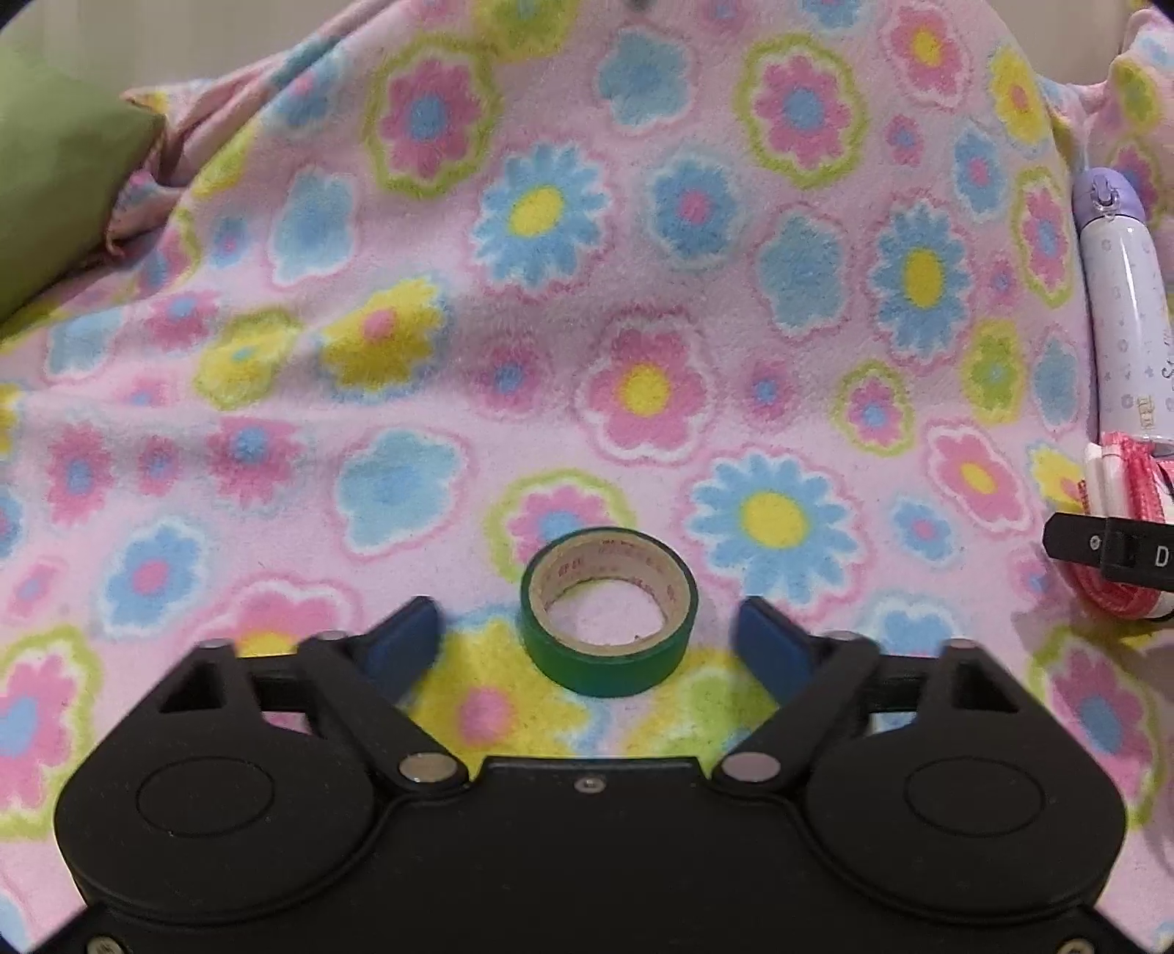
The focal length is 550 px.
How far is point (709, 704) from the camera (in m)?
0.132
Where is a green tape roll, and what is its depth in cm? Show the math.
Location: (577, 558)
Edge pixels: (521, 611), (696, 613)
Size in pixels = √((696 − 521)² + (613 − 611)²) = 175 px
True size ≈ 4.5 cm
Distance from the camera = focal length × true size ÷ size in pixels = 550 × 4.5 ÷ 175 = 14.1 cm
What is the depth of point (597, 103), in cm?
20.7
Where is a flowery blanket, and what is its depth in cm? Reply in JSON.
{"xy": [450, 286], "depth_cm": 21.3}
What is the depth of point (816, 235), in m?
0.218
